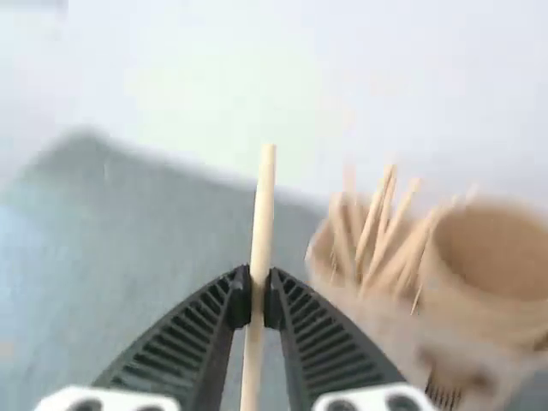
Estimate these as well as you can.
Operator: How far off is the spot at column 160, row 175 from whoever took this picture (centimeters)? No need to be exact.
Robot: The camera is 56 centimeters from the spot at column 160, row 175.
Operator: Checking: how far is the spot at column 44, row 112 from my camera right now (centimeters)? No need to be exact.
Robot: 71 centimeters from the camera.
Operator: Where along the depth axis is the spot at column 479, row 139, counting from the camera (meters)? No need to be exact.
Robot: Its depth is about 0.41 meters.
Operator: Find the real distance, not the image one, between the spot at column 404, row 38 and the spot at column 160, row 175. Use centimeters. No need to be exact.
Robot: Best guess: 37 centimeters.
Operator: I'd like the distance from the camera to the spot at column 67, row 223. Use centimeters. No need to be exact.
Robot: 52 centimeters from the camera.
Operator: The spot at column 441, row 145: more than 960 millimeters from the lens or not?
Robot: No
